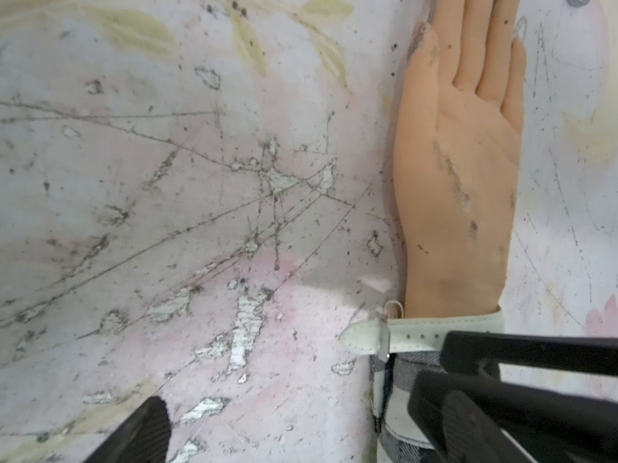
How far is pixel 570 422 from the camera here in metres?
0.080

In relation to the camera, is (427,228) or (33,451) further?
(427,228)

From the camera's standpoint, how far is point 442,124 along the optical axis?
0.161 m

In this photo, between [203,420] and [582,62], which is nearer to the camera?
[203,420]

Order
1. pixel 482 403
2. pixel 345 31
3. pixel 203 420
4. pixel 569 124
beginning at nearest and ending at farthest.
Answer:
pixel 482 403 → pixel 203 420 → pixel 345 31 → pixel 569 124

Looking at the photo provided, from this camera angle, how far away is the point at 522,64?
0.642ft

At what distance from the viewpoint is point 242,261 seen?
0.148 meters

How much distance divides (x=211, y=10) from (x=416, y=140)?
10.0cm

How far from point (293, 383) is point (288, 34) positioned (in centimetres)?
15.4

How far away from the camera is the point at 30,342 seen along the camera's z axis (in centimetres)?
11.3

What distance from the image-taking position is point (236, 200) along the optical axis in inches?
5.69

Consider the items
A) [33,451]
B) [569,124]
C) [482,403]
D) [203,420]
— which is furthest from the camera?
[569,124]

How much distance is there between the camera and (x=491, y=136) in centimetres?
17.6

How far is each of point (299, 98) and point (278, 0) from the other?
0.131 feet

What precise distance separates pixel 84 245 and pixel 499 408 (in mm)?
140

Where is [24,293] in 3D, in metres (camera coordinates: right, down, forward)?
(-0.095, 0.019, 0.111)

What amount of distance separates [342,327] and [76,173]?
134mm

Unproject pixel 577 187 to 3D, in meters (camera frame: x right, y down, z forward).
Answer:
(0.232, -0.036, 0.292)

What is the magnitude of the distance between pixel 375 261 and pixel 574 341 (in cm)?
9.0

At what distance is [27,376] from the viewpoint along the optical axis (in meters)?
0.113

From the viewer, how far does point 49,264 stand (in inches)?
4.48

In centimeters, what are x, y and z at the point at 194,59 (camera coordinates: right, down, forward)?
(-4.6, -6.4, 13.2)

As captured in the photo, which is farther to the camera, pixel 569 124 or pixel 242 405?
pixel 569 124
